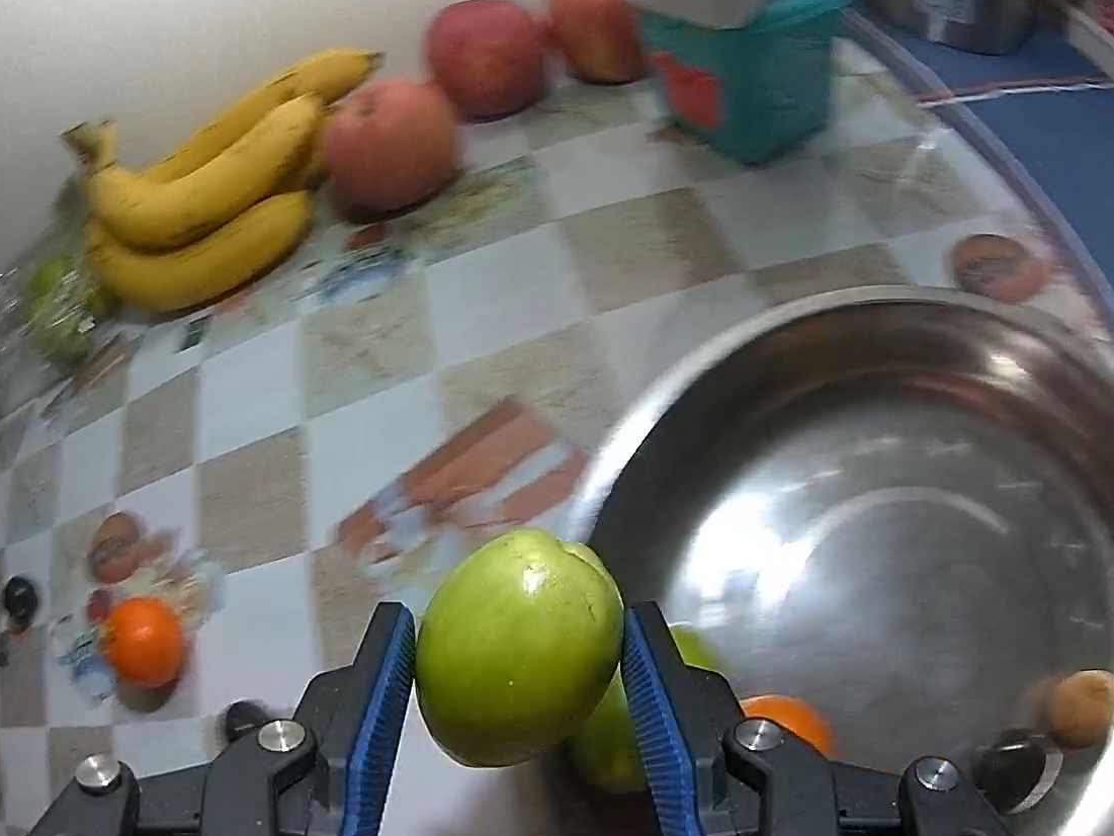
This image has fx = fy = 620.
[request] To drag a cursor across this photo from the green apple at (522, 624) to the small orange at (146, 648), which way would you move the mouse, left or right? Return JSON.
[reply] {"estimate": "left"}
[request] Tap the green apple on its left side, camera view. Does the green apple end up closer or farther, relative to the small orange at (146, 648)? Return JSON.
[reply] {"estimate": "farther"}
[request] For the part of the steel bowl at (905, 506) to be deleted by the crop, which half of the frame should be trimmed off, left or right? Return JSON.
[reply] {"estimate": "right"}
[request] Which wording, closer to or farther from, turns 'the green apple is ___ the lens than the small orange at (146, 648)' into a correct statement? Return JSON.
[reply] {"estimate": "closer to"}
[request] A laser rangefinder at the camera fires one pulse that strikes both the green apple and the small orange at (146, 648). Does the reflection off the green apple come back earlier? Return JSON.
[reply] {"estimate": "yes"}
